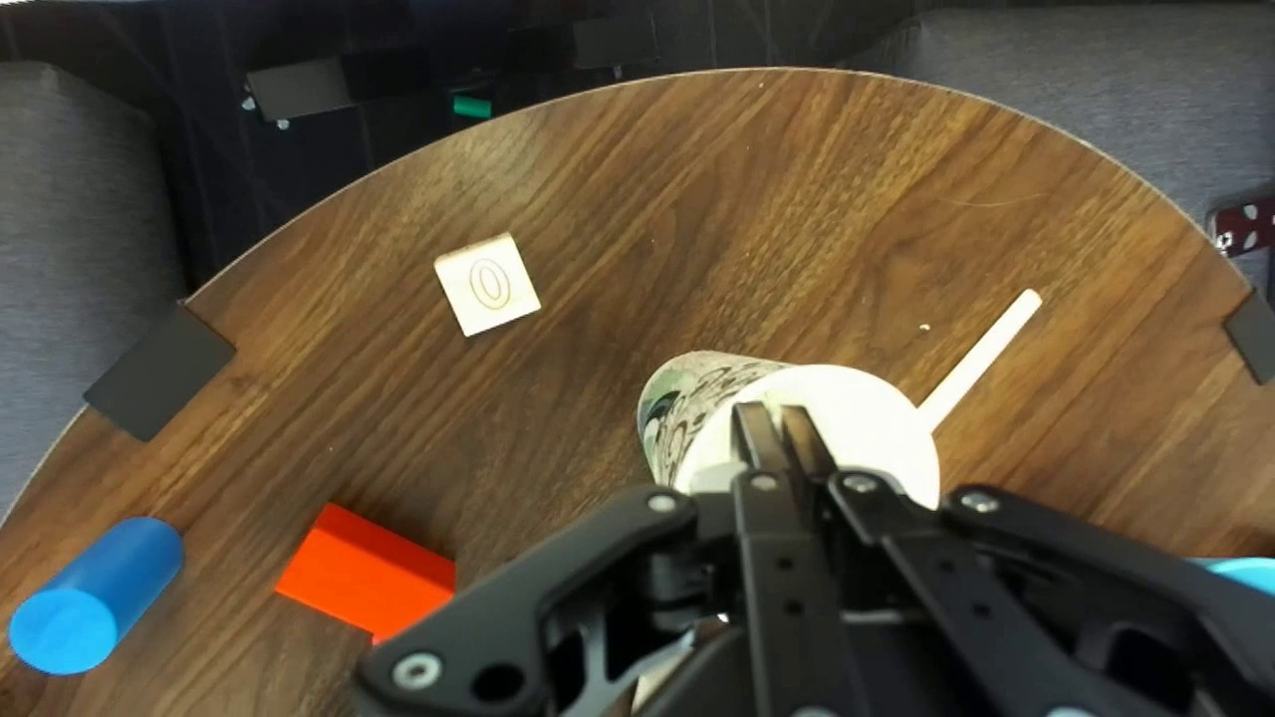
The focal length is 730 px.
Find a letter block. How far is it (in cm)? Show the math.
Position in the image: (489, 283)
Endpoints: (470, 245), (502, 324)
Size in the image = sqrt((502 - 470)**2 + (324 - 245)**2) = 85 px
Real size ~ 3.2 cm
Distance = focal length * real size / size in the image = 730 * 3.2 / 85 = 27.5 cm
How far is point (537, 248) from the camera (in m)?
0.308
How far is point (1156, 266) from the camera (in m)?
0.373
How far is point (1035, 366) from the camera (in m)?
0.371
